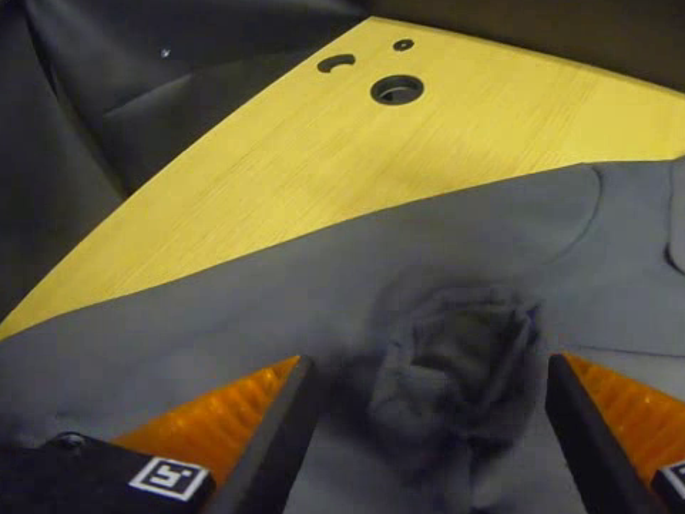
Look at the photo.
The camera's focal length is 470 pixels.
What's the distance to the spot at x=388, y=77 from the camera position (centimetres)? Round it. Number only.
44
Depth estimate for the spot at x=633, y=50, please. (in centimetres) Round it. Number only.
32
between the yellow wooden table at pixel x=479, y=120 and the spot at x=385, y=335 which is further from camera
yellow wooden table at pixel x=479, y=120
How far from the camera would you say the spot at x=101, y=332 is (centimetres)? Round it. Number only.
31
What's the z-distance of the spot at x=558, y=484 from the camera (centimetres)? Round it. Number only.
19
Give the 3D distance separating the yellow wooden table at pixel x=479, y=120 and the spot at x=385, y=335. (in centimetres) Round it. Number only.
24
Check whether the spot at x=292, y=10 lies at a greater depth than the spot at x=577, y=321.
Yep
